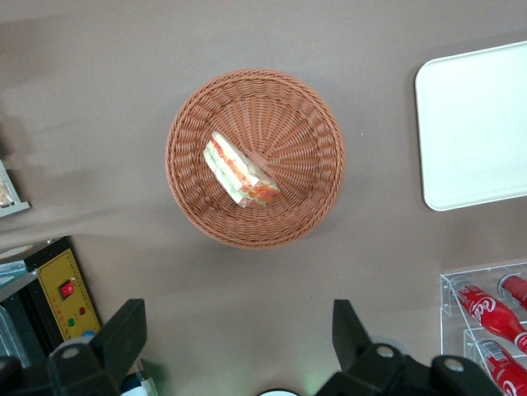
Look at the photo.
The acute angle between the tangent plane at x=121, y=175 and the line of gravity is 90 degrees.
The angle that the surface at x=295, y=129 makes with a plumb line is 87 degrees.
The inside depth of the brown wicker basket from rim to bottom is 50 millimeters.
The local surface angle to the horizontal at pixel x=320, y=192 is 62 degrees.
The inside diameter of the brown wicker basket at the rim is 266 millimeters.
